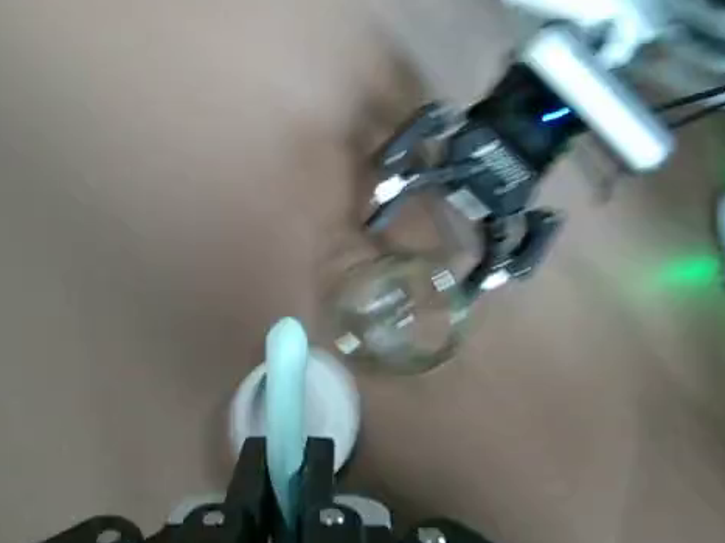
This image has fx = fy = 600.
foreground pick, the point at column 238, row 542 vs the slim mint handle at column 286, row 416	the point at column 238, row 542
viewer distance to the point at column 665, row 110	54 centimetres
camera depth of the point at column 267, row 109	42 centimetres
more remote of the point at column 534, row 307 and the point at column 390, row 286	the point at column 534, row 307
depth to the point at column 655, row 194	78 centimetres
